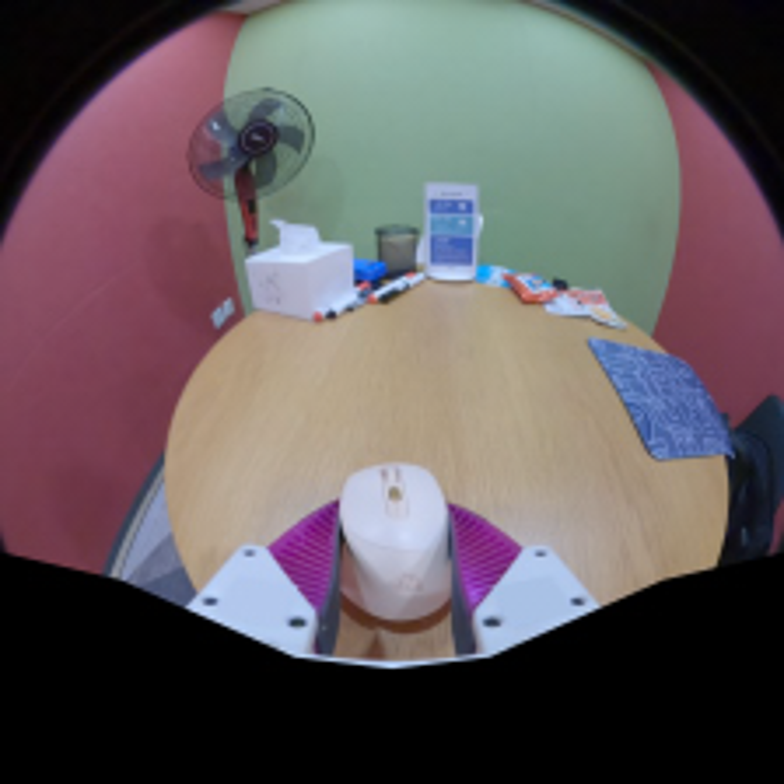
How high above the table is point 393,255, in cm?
4.9cm
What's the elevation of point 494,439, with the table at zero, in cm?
0.0cm
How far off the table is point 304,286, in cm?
5.5cm
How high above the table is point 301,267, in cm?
8.3cm
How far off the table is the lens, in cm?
20.1cm
